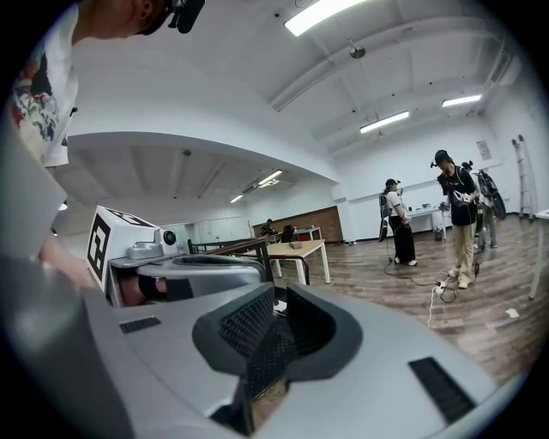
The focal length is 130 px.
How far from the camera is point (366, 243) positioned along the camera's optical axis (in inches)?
146.08

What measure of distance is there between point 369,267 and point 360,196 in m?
2.701

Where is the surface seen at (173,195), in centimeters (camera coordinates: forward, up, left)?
(519.1, 113.6, 498.6)

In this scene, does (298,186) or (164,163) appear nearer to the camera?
(164,163)

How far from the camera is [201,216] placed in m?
5.852

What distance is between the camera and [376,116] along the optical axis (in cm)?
217.8

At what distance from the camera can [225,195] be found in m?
6.087

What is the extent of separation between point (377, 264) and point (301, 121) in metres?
3.724

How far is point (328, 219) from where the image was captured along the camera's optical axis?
16.105ft

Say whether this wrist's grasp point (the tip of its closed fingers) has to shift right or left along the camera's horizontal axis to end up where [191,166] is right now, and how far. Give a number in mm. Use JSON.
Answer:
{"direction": "left", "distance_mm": 2836}

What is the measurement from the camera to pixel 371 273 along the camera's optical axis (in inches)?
74.63

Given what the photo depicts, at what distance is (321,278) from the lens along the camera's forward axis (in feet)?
7.449

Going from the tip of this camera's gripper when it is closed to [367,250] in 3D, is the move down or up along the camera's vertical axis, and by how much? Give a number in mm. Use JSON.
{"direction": "down", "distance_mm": 798}

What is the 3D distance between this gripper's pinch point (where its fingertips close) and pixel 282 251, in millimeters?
1798

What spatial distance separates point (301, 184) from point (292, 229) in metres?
2.580

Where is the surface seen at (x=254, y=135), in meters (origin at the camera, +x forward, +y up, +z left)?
(1.676, 1.220, 0.335)

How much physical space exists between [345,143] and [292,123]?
2.119 metres

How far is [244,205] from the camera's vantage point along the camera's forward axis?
6320 mm

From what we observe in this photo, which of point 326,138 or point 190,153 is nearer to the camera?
point 190,153

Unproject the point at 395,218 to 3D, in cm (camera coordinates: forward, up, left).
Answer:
(169.3, 2.1, -195.9)

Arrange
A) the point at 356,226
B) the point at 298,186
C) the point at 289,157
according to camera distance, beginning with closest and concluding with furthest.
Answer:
the point at 289,157, the point at 356,226, the point at 298,186

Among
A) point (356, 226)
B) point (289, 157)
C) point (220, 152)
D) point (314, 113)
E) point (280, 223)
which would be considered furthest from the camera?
point (280, 223)

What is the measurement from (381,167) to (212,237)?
7155 millimetres

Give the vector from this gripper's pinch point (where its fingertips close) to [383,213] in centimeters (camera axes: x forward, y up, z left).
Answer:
(173.6, 16.3, -182.9)

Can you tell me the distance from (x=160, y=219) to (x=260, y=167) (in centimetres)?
506.4

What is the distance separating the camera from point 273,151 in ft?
6.265

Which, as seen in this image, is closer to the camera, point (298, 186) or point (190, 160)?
point (190, 160)
